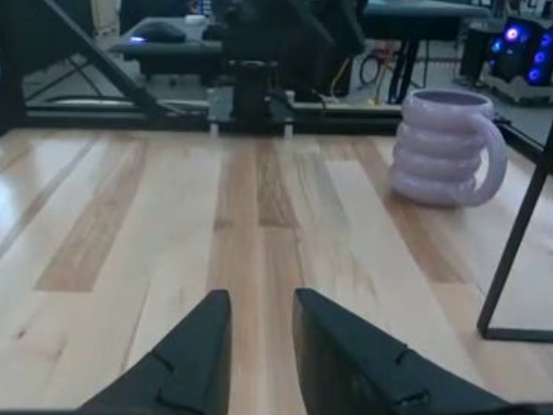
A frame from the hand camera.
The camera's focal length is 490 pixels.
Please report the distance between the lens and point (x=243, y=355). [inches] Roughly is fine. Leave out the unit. 12
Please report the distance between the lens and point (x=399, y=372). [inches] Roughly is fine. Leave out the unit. 3
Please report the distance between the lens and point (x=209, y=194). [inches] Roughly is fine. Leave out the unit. 21
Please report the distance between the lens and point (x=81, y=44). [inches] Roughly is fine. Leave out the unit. 26
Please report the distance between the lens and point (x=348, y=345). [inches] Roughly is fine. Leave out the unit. 3
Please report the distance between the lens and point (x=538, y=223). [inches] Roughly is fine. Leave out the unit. 20
